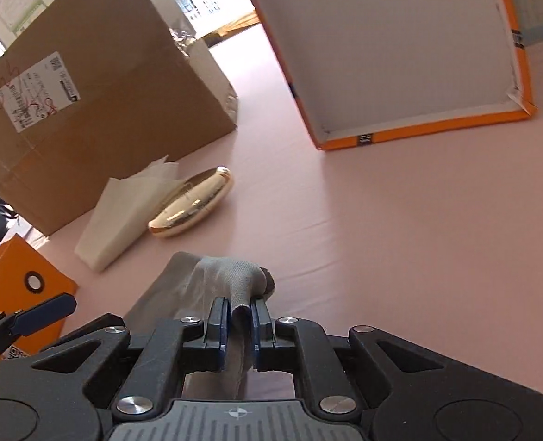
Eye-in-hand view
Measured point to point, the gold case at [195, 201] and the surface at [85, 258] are 18 centimetres apart.
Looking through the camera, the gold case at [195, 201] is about 33 centimetres away.
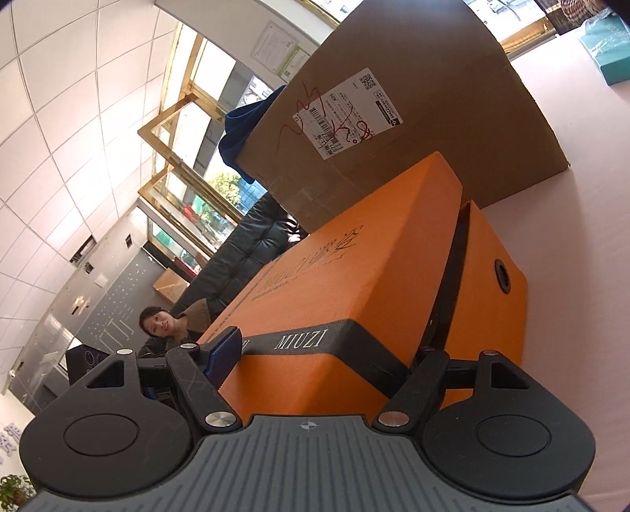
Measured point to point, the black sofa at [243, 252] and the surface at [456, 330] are 214 centimetres apart.
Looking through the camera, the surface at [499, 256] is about 19 centimetres away.
